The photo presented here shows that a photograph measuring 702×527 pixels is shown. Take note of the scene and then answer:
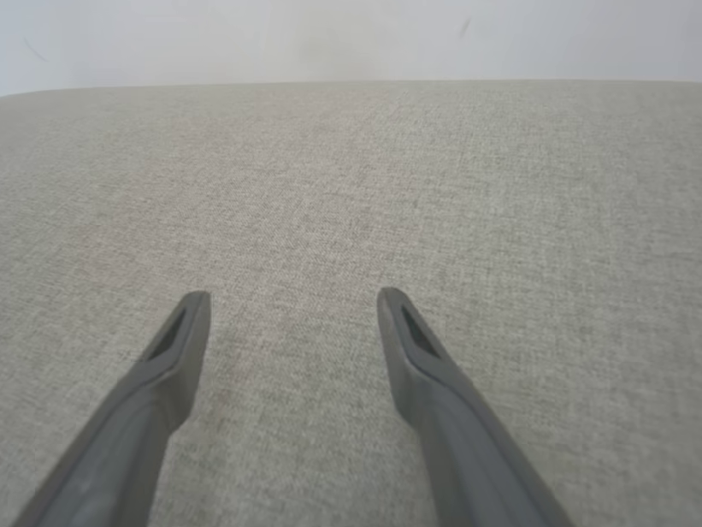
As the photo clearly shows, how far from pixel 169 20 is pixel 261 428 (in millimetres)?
545

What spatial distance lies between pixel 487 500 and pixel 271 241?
0.358 feet

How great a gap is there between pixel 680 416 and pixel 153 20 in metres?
0.602

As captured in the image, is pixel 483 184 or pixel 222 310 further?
pixel 483 184

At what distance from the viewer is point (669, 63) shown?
1.257 feet

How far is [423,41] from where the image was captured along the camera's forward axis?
43.0 cm

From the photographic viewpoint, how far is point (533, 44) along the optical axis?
1.330 ft

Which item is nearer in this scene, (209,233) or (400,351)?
(400,351)

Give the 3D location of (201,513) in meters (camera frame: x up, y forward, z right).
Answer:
(-0.055, 0.084, -0.032)

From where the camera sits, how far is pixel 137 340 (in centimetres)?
12.0

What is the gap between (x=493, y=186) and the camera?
0.163 m

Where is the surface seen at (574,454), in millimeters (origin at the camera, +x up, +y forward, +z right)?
(-40, 88, 47)

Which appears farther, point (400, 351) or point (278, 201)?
point (278, 201)

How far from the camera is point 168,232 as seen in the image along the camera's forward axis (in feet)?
0.524

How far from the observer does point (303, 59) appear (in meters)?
0.472

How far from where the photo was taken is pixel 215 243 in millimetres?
151

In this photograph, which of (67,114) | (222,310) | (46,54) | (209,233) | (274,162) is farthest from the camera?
(46,54)

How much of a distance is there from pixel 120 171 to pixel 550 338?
0.670ft

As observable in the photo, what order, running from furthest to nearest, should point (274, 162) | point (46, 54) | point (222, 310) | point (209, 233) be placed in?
point (46, 54) > point (274, 162) > point (209, 233) > point (222, 310)

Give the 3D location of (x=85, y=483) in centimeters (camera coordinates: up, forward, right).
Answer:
(-3.3, 5.7, -4.0)

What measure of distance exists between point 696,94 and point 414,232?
7.05 inches

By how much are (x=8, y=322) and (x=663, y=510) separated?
18.6cm

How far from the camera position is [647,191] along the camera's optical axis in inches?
6.02
